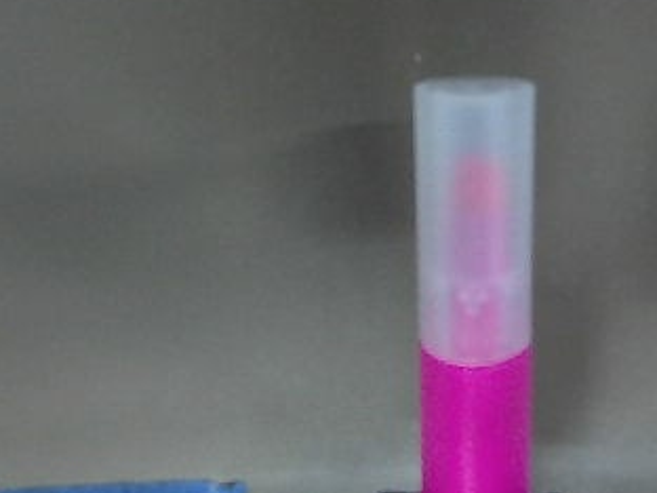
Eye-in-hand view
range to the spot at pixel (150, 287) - 17.3 cm
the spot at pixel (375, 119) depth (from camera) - 15.5 cm
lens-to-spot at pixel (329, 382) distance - 17.1 cm
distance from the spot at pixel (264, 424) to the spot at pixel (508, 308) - 5.9 cm
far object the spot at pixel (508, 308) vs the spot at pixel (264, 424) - the spot at pixel (264, 424)
